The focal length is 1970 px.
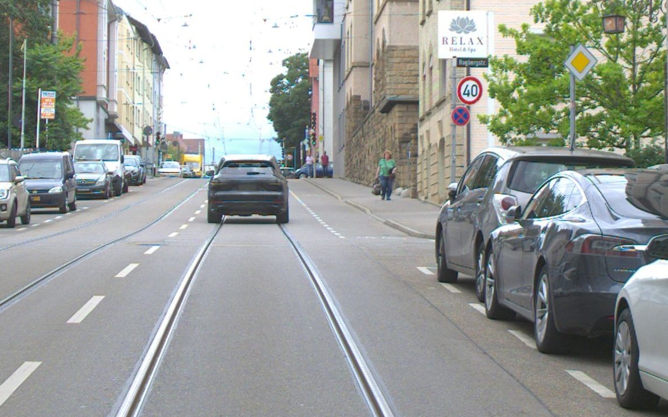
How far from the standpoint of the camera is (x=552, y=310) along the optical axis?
50.6ft

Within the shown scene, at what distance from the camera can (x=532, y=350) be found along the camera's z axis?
1543 cm

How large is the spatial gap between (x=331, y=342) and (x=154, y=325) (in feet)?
6.64

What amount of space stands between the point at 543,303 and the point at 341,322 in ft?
6.27

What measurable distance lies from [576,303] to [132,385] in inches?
142

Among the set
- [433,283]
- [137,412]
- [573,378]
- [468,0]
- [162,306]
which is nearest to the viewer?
[137,412]

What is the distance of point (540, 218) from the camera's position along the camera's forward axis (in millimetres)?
17243

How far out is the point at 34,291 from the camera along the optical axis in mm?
20032

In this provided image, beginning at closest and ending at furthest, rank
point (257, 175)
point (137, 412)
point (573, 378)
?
1. point (137, 412)
2. point (573, 378)
3. point (257, 175)

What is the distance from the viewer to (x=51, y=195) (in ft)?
178

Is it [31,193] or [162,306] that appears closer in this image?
[162,306]

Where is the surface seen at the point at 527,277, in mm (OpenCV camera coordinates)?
(1674, 590, 17126)

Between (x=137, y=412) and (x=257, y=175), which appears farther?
(x=257, y=175)

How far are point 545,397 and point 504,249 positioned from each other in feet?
19.5

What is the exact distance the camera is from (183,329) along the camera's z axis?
1633 cm

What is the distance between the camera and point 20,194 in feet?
145

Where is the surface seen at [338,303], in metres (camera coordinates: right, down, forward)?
(0.04, 0.91, 19.10)

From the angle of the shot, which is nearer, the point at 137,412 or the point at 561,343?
the point at 137,412

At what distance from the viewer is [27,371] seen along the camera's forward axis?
13.3m

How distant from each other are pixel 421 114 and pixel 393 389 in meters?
65.1

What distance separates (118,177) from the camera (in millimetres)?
72843

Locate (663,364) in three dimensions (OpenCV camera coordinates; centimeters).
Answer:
(189, 89, 1144)

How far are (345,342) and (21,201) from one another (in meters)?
29.5
